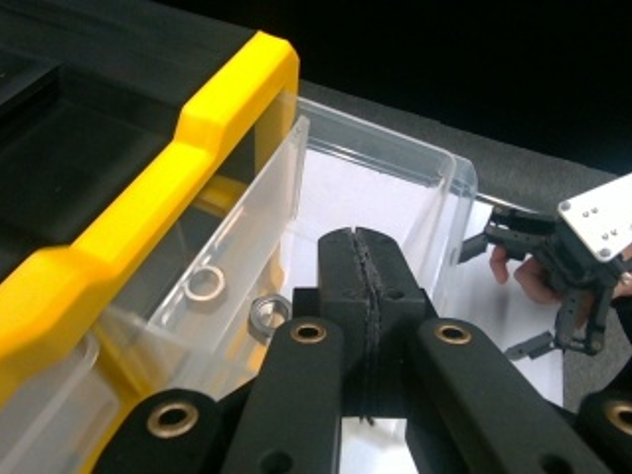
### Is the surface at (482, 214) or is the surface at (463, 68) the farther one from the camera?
the surface at (463, 68)

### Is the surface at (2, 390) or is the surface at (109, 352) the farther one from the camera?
the surface at (109, 352)

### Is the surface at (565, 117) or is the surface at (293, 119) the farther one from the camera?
the surface at (565, 117)

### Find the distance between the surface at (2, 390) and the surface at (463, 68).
roughly 1.449 m

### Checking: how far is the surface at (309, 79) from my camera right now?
roughly 1.594 m

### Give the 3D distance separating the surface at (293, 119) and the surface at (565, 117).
roughly 1.415 m

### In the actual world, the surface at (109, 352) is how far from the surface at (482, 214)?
roughly 0.508 m

